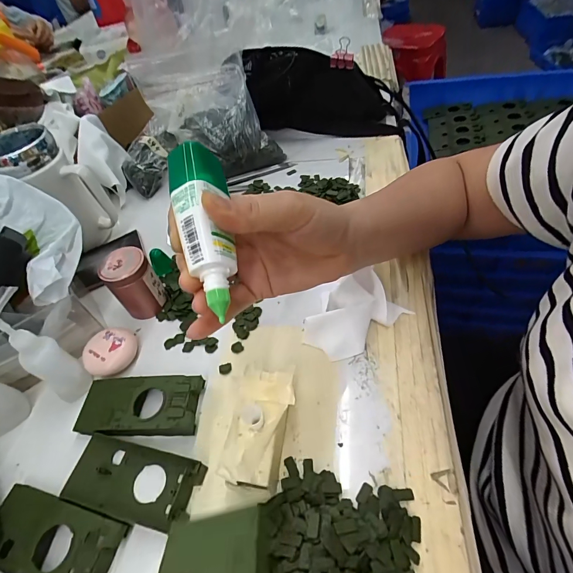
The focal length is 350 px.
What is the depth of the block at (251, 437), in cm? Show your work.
Endpoints: (271, 372), (243, 485)
Actual size ≈ 8.8 cm
Size in pixels = √((271 − 243)² + (485 − 372)²) = 116 px
Distance = focal length × actual size ÷ size in pixels = 350 × 8.8 ÷ 116 = 26.6 cm
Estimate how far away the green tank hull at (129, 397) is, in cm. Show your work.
Endpoints: (83, 405), (197, 405)
Actual size ≈ 9.7 cm
Size in pixels = 197 − 83 = 114 px
Distance = focal length × actual size ÷ size in pixels = 350 × 9.7 ÷ 114 = 29.8 cm
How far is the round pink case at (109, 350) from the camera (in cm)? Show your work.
Endpoints: (82, 353), (137, 353)
Actual size ≈ 5.3 cm
Size in pixels = 137 − 82 = 55 px
Distance = focal length × actual size ÷ size in pixels = 350 × 5.3 ÷ 55 = 33.7 cm
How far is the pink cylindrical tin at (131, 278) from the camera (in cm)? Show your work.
Endpoints: (110, 253), (160, 311)
Actual size ≈ 7.8 cm
Size in pixels = √((160 − 110)² + (311 − 253)²) = 77 px
Distance = focal length × actual size ÷ size in pixels = 350 × 7.8 ÷ 77 = 35.5 cm
